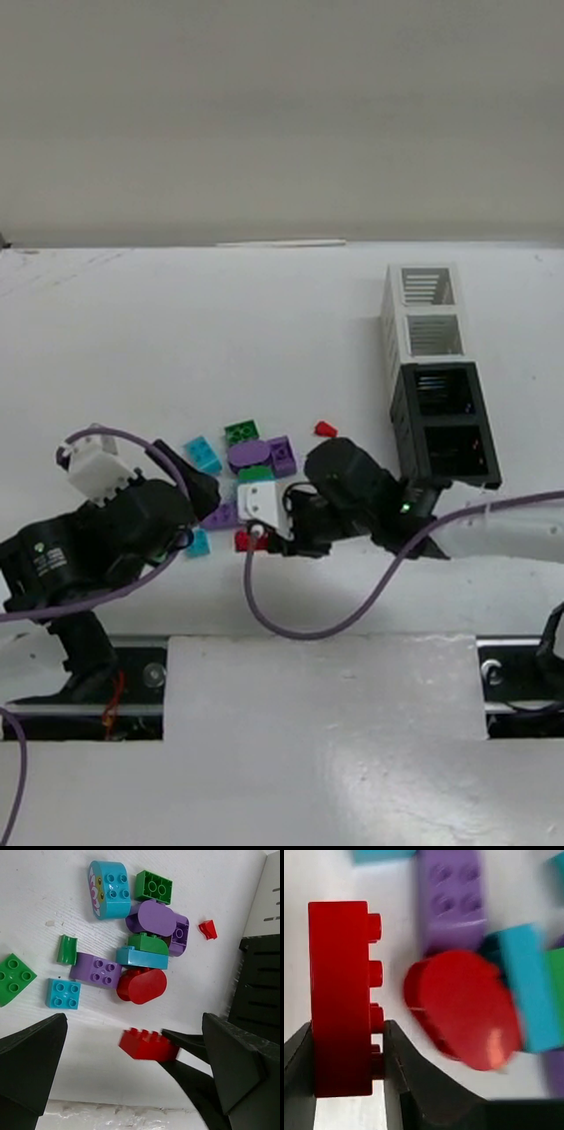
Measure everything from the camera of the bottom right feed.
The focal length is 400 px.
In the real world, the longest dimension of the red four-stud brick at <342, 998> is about 6 centimetres.
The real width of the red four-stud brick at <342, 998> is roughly 2 centimetres.
